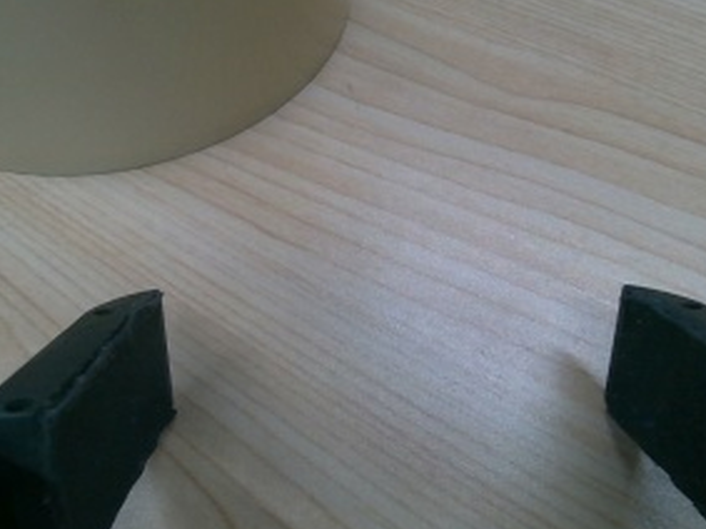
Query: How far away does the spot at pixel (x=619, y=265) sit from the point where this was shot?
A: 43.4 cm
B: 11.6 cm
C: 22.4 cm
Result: B
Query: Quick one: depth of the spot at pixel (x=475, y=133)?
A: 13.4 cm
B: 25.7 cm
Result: A
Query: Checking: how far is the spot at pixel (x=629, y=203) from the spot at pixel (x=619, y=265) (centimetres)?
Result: 1.7 cm
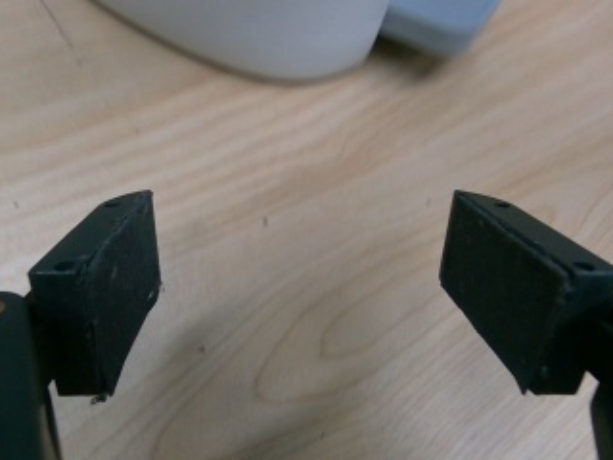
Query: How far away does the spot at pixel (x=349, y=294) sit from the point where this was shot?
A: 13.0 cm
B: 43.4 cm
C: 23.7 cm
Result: A
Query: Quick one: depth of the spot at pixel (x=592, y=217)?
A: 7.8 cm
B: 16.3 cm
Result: B
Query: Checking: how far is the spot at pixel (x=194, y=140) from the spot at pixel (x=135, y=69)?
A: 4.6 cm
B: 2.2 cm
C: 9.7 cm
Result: A
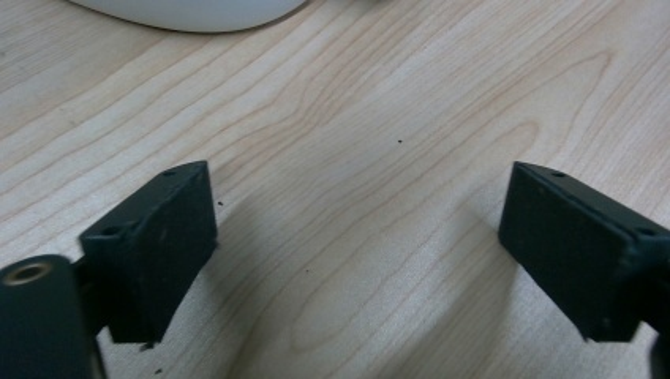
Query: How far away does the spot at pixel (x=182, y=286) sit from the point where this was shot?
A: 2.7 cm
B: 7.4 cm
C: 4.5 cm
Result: B
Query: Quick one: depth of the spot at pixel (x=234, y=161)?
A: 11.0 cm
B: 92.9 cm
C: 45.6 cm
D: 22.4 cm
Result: A
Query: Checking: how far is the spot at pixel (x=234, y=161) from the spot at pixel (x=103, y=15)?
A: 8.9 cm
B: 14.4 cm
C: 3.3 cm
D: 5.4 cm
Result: A
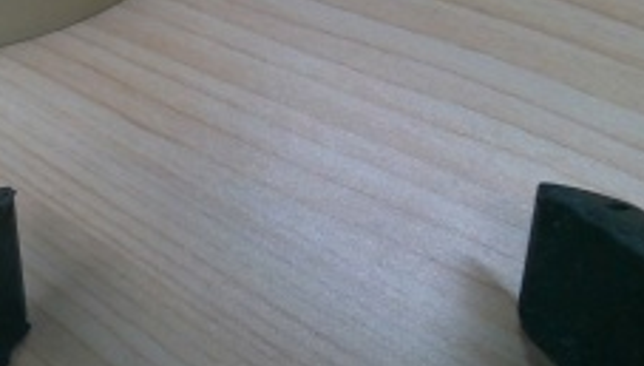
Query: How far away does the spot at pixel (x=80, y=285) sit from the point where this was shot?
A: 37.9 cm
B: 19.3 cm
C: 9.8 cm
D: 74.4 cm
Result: C
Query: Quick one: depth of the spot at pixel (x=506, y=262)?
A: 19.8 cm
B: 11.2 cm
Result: B
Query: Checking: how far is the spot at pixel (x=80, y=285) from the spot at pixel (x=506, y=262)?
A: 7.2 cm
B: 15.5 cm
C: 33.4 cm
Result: A
